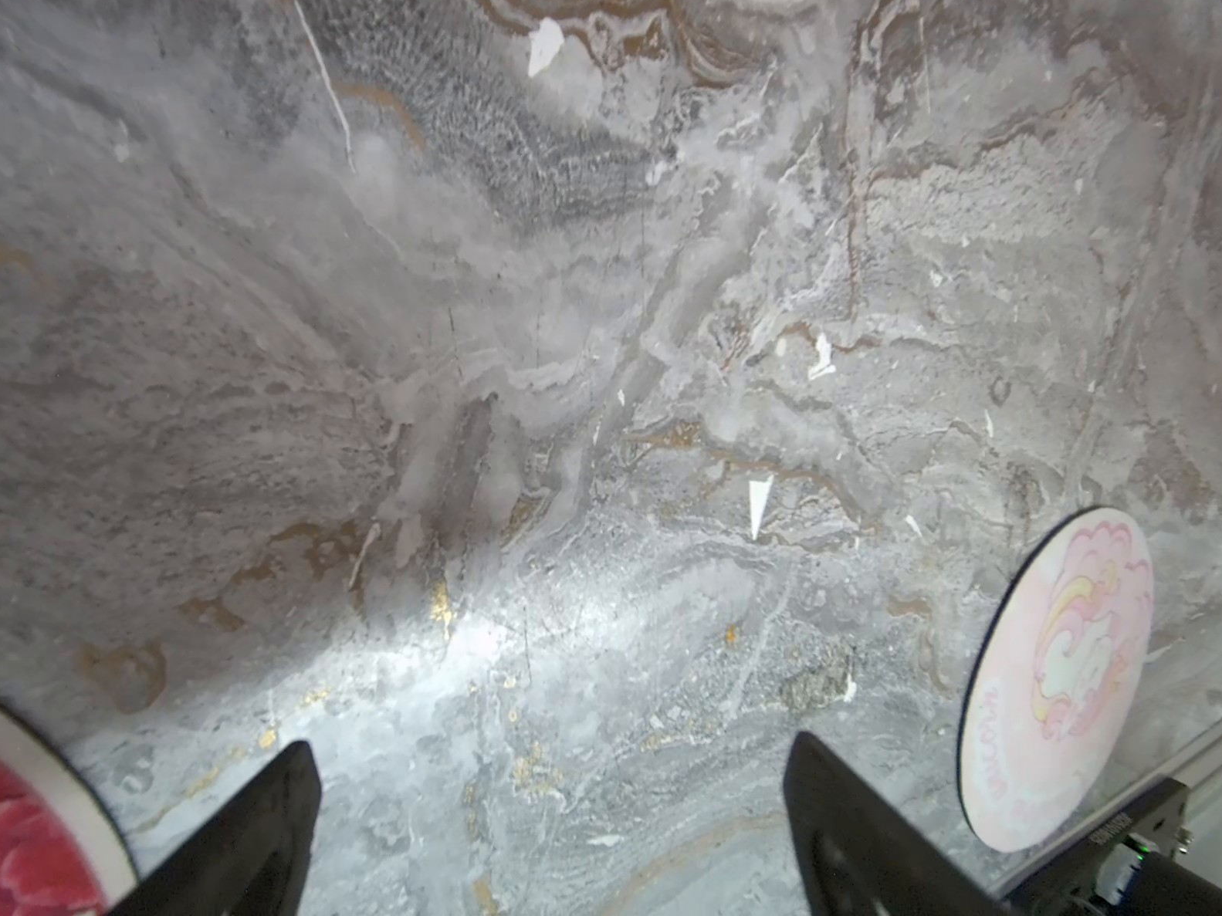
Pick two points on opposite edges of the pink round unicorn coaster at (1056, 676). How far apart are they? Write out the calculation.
Actual size ~ 17.3 cm
Edge pixels: (989, 845), (1122, 512)
Apparent size = sqrt((1122 - 989)**2 + (845 - 512)**2) = 359 px
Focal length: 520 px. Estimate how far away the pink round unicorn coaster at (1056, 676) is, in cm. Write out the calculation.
Depth = focal length * actual size / apparent size = 520 * 17.3 / 359 = 25.1 cm
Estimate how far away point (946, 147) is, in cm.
17.4
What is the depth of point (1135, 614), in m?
0.290
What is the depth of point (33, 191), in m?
0.088
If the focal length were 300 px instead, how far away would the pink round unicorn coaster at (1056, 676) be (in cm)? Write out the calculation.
Depth = focal length * actual size / apparent size = 300 * 17.3 / 359 = 14.5 cm
